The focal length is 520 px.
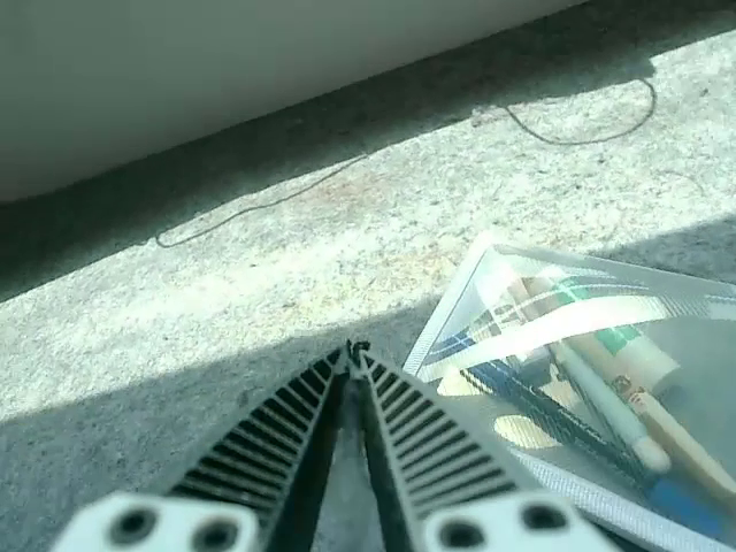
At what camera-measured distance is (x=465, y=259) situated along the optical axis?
331mm

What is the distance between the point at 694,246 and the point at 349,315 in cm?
20.2

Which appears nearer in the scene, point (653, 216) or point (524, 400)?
point (524, 400)

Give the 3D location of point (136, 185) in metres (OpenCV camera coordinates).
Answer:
(-0.225, -0.088, 0.508)

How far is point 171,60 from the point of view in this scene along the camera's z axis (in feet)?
1.56

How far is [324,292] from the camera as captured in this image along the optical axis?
350 millimetres

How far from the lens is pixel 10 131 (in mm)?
504

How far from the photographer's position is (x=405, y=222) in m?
0.37

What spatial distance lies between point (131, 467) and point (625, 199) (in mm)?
342

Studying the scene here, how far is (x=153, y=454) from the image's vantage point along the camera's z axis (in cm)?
31.3

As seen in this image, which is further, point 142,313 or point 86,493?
point 142,313

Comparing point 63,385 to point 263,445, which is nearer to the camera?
point 263,445

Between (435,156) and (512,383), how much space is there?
20.1 centimetres

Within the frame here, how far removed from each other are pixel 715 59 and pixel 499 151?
17.3 centimetres

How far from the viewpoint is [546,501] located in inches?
2.98

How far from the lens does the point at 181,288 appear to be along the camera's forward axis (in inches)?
15.65

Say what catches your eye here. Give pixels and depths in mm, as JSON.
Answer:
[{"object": "pouch", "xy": [460, 314], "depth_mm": 306}]

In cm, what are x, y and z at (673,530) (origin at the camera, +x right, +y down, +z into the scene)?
(11.9, 10.0, 20.3)
